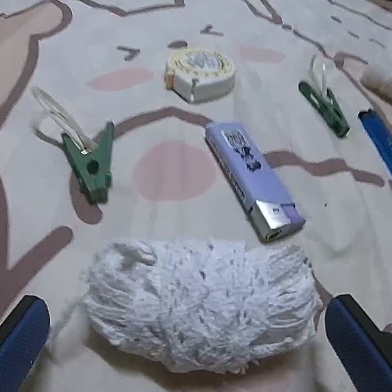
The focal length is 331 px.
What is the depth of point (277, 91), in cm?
23.5
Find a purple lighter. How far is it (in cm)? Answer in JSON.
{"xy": [252, 179], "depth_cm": 16.6}
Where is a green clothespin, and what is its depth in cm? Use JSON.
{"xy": [89, 163], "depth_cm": 16.5}
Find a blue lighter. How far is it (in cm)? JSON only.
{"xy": [387, 147], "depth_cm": 21.7}
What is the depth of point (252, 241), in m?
0.155
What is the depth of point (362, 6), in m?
0.460
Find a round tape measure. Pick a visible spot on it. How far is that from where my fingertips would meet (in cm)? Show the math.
Where the fingertips would meet: at (184, 291), depth ≈ 13.1 cm
Round tape measure: at (202, 73), depth ≈ 21.7 cm
Forward = object depth − fingertip depth = 21.7 − 13.1 = 8.6 cm
Right of the fingertips ≈ 1.2 cm
Down from the fingertips ≈ -12.7 cm
Distance = √(forward² + right² + down²) = √(8.6² + 1.2² + (-12.7)²) = 15.4 cm
